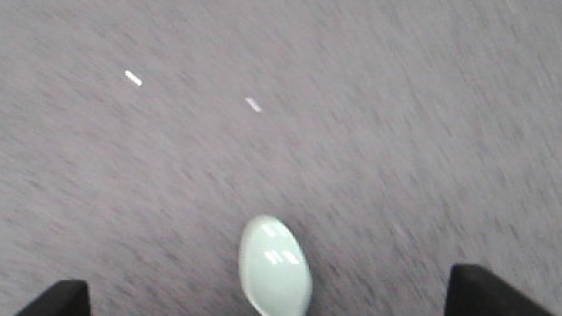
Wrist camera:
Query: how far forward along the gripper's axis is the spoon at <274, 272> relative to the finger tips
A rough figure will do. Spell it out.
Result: seven inches
